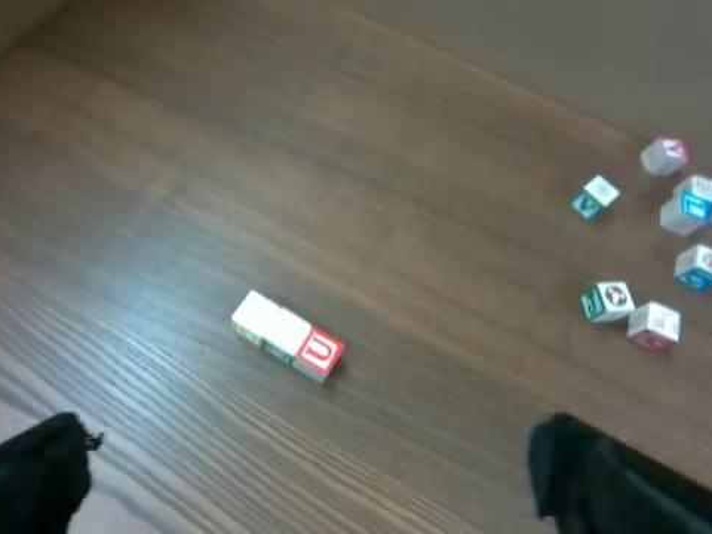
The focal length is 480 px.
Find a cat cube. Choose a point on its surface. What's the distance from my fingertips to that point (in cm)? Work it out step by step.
Where the fingertips would meet: at (314, 438), depth: about 9.5 cm
Cat cube: at (700, 261), depth: about 48.0 cm
Ahead = object depth - fingertip depth = 48.0 - 9.5 = 38.5 cm
Right of the fingertips: about 38.6 cm
Down from the fingertips: about -4.0 cm
Distance = sqrt(ahead^2 + right^2 + down^2) = sqrt(38.5^2 + 38.6^2 + (-4.0)^2) = 54.7 cm
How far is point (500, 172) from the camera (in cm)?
53.5
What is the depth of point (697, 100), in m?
0.532
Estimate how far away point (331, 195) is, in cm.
49.4
